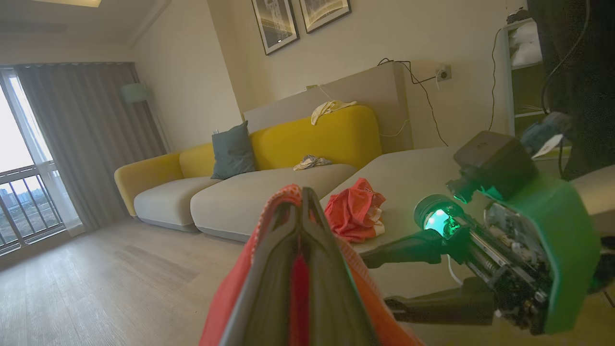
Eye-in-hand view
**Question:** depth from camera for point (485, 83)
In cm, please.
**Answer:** 141.1cm

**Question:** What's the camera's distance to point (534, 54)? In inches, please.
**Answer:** 44.9in

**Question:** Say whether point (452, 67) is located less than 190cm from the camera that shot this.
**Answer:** Yes

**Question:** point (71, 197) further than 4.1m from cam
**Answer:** No

